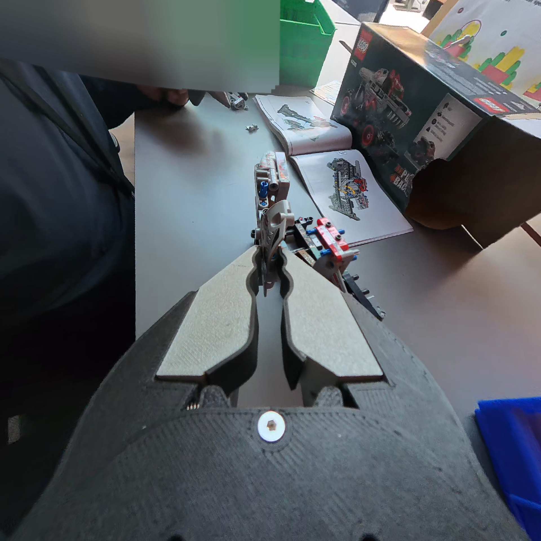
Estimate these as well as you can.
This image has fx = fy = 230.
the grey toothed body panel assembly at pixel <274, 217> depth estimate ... 135 mm.
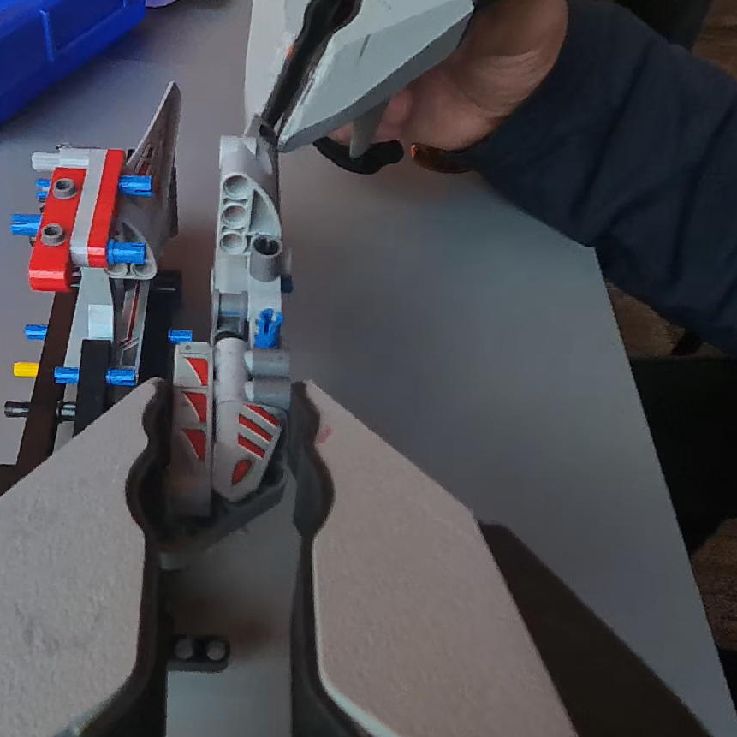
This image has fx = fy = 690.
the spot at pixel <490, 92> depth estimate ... 288 mm.
